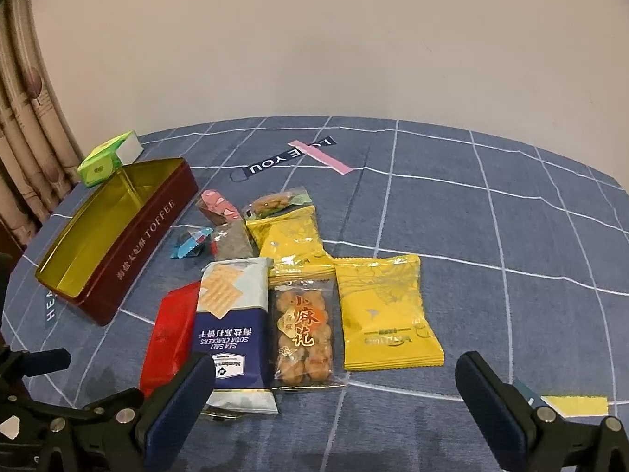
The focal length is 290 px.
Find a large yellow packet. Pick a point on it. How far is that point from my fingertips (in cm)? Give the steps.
Where the fingertips would meet: pixel (337, 350), depth ≈ 12.9 cm
Large yellow packet: pixel (388, 332), depth ≈ 19.4 cm
Ahead = object depth - fingertip depth = 19.4 - 12.9 = 6.5 cm
Right of the fingertips ≈ 3.6 cm
Down from the fingertips ≈ 0.6 cm
Straight-line distance = √(ahead² + right² + down²) = √(6.5² + 3.6² + 0.6²) = 7.5 cm
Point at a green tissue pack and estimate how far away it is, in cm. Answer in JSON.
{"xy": [121, 149], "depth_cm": 42.1}
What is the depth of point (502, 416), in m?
0.065
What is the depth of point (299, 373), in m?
0.181
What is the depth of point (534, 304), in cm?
21.2
